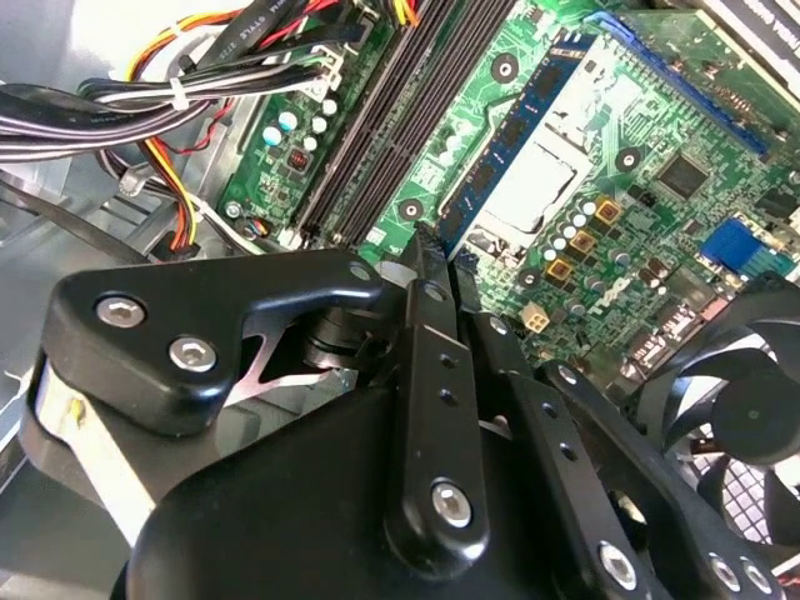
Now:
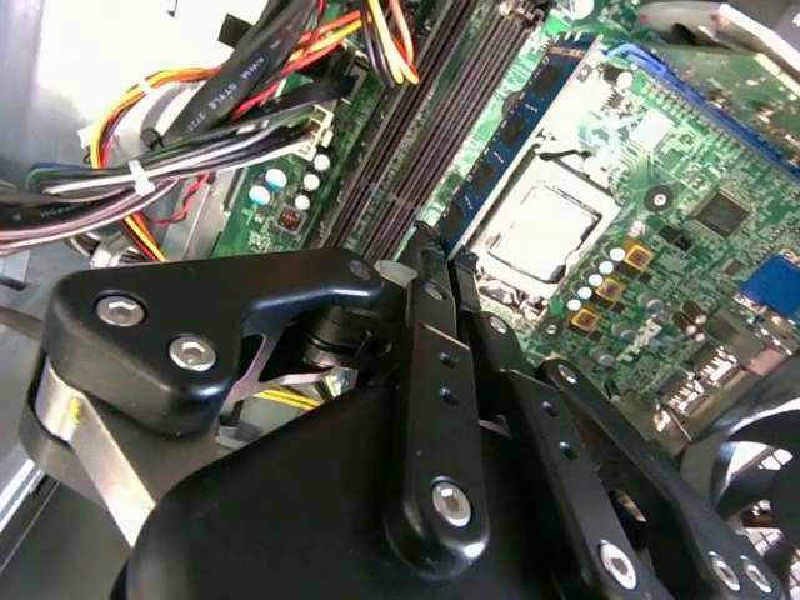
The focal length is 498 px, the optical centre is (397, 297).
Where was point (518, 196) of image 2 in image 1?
hidden
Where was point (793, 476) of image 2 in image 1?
[730, 403]
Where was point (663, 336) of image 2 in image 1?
[630, 291]
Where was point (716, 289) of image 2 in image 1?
[678, 248]
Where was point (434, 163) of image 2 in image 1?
[428, 114]
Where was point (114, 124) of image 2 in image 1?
[145, 62]
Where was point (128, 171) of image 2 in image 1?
[168, 86]
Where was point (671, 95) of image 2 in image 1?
[640, 64]
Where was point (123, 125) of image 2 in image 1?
[150, 69]
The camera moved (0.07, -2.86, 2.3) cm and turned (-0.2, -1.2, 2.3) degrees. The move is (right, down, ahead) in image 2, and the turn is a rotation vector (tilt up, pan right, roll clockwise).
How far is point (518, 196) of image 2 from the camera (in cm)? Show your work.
In image 1: hidden, so can't triangulate
Depth by eye ≈ 20.0 cm
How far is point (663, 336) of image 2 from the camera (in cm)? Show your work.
In image 1: (630, 291)
Lens distortion: small
With the camera's turn undone = (630, 291) rotated by (0.2, 1.2, -2.3) degrees = (642, 280)
Disparity in y = 280 - 336 = -56 px
Pixels from centre = 280 - 297 = -17 px
Depth = (focal length * move down - pixels from centre * move ahead) / disparity = (498 * (-2.86) - (-17) * 2.3) / (-56) = (-1424.28 - (-39.1)) / (-56) = -1385.18 / (-56) = 24.7 cm
